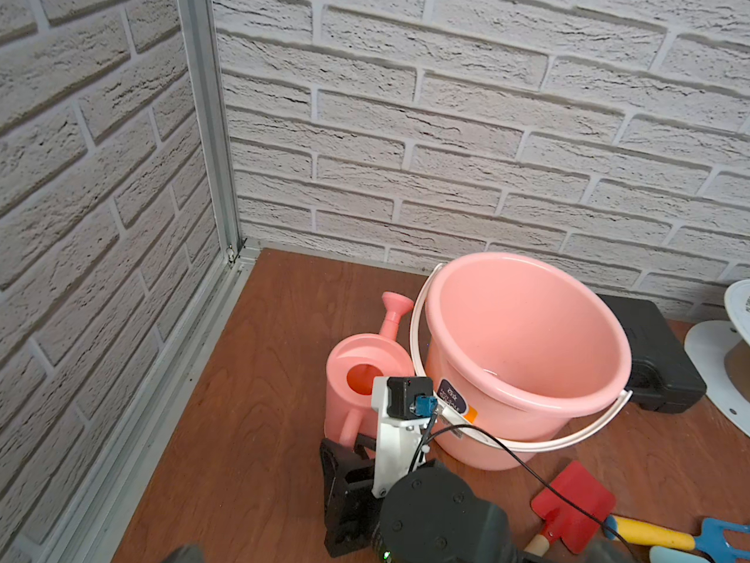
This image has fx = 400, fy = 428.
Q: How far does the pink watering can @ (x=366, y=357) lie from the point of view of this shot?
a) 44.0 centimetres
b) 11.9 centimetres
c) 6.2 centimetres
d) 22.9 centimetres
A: a
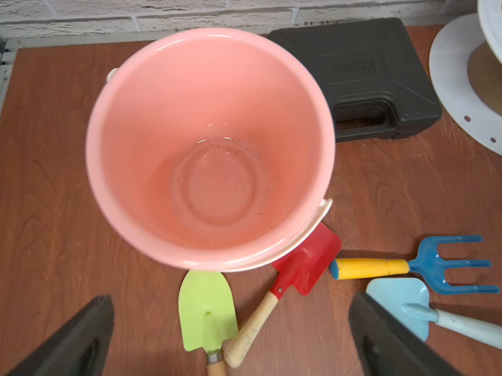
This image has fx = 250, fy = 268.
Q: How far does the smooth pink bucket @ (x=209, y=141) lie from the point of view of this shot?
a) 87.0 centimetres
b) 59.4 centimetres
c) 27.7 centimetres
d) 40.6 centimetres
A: d
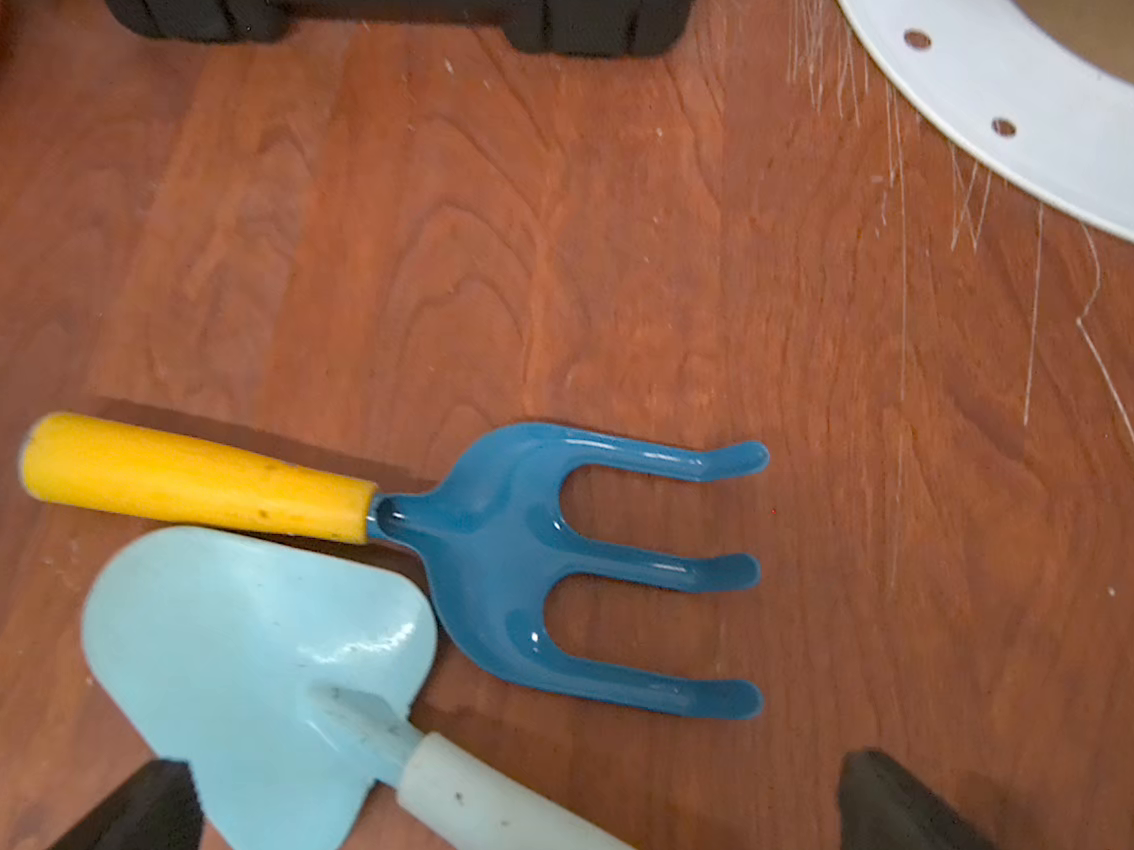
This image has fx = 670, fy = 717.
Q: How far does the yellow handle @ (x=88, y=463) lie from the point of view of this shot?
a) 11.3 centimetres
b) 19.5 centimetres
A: b
